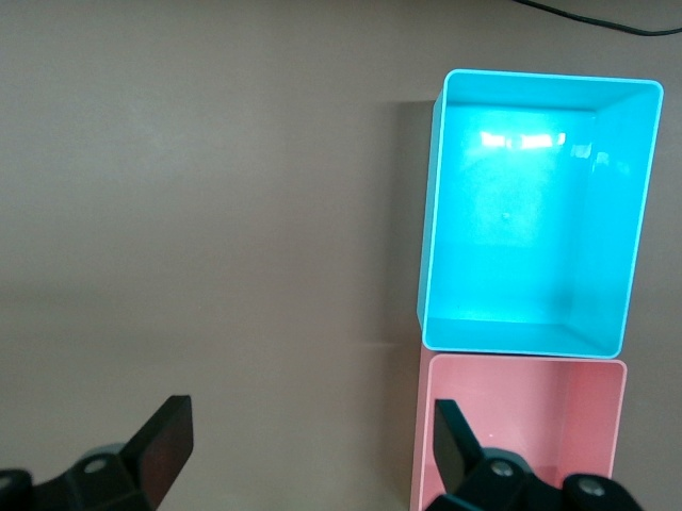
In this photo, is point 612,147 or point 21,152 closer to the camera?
point 612,147

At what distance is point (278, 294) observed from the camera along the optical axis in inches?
23.13

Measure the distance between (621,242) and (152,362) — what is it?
2.133 feet

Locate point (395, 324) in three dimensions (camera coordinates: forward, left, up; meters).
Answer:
(0.593, -0.075, -0.096)

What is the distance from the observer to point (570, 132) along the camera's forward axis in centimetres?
55.4

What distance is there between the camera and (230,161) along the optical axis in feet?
1.838

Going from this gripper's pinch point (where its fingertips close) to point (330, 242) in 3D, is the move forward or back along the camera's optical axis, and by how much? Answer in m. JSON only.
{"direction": "forward", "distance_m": 0.412}

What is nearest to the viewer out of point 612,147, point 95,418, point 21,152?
point 612,147

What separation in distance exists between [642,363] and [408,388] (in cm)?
34.4

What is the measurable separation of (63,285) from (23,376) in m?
0.156

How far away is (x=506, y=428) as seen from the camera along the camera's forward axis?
0.612 metres

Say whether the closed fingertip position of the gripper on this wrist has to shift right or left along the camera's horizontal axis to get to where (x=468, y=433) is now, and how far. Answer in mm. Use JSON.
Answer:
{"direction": "right", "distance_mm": 48}

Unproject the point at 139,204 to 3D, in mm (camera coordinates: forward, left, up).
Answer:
(570, 284, 73)

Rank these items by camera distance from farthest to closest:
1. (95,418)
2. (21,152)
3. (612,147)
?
(95,418)
(21,152)
(612,147)

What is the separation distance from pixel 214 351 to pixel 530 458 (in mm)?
500

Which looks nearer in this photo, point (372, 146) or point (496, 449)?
point (372, 146)

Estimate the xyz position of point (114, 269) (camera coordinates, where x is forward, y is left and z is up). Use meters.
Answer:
(0.584, 0.326, -0.018)

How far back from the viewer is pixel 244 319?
59.3 centimetres

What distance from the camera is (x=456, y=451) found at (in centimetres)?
11.8

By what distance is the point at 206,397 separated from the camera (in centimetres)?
61.1

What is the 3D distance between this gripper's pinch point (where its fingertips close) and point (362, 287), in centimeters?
42.3

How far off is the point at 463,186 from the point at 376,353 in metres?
0.266

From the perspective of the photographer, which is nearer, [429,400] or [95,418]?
[429,400]

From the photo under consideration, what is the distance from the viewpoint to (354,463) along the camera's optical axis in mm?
625

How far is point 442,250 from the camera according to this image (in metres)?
0.579

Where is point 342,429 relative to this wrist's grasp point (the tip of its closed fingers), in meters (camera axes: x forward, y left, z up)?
(0.453, -0.009, -0.199)

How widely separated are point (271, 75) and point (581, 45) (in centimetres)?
40.8
